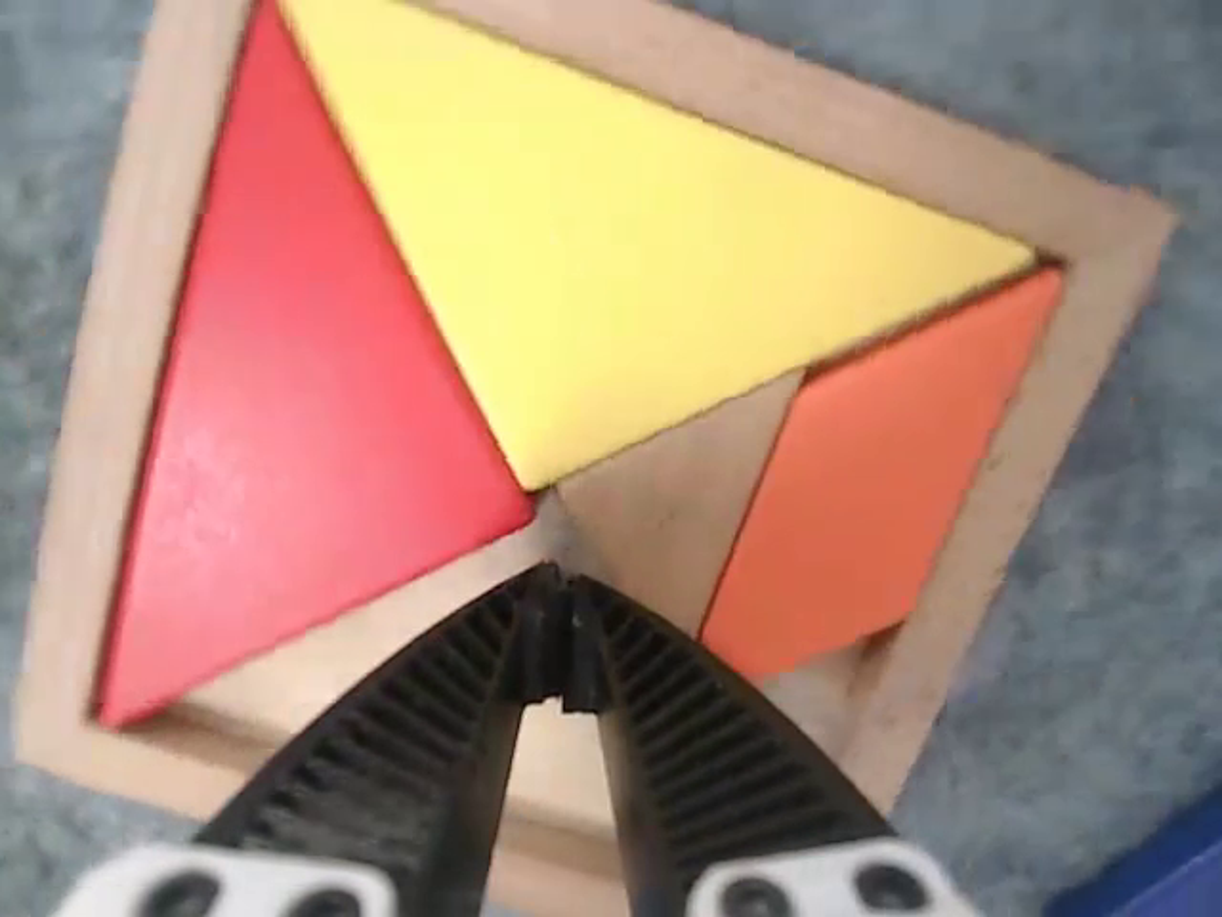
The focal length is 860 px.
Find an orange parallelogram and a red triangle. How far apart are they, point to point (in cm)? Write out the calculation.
Orange parallelogram: pixel (879, 480), depth ≈ 11.2 cm
Red triangle: pixel (289, 440), depth ≈ 11.2 cm
Offset across the image ≈ 7.6 cm
Depth offset = 11.2 - 11.2 = 0.0 cm
Total distance = sqrt(offset across the image^2 + depth offset^2) = sqrt(7.6^2 + 0.0^2) = 7.6 cm
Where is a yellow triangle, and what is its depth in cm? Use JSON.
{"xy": [611, 268], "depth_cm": 10.7}
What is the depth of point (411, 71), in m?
0.10
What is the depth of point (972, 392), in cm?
10.9
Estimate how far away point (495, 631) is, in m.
0.11
